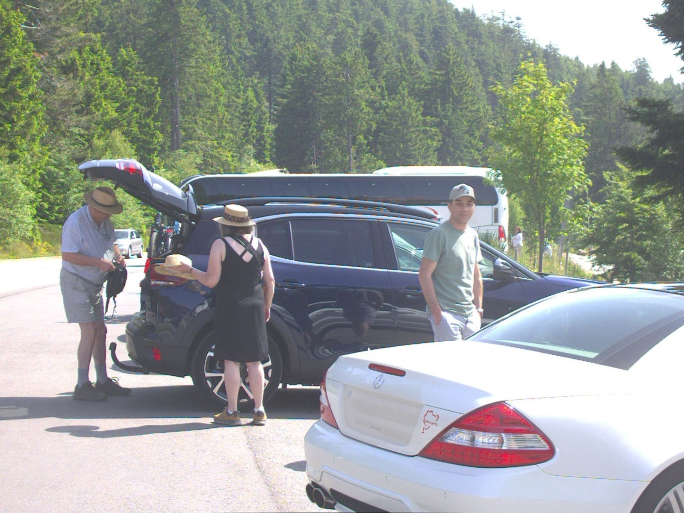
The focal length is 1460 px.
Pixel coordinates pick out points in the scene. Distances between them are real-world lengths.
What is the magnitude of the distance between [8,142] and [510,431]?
76188mm

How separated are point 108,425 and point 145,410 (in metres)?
0.97

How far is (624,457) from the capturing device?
5.49 metres

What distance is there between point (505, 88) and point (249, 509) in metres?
20.1

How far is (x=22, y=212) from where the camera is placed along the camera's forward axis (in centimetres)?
7240

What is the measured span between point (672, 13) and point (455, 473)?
16.0 meters

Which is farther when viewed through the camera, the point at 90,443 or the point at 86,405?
the point at 86,405

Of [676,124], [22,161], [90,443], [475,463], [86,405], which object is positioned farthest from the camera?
[22,161]

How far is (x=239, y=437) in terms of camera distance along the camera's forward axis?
1008cm

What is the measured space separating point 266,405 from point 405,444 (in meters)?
5.04

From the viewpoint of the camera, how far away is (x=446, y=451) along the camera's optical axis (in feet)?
18.1

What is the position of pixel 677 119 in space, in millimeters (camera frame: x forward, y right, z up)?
(20121, 4600, 1859)

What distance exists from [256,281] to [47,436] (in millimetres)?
1820

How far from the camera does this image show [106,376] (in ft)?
39.7

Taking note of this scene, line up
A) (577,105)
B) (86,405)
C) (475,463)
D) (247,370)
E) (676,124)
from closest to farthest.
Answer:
(475,463) → (247,370) → (86,405) → (676,124) → (577,105)

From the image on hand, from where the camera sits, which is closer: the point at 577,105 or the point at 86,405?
the point at 86,405

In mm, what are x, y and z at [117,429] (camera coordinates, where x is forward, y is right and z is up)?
(10538, -1614, -1238)

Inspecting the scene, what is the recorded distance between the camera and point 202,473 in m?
8.83

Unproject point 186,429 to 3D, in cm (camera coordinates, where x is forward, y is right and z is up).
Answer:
(1046, -111, -123)

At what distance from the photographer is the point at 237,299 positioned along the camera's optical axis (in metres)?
10.5

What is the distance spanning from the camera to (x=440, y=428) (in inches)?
220

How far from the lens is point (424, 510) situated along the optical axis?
5595mm

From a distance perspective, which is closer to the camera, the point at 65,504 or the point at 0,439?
the point at 65,504
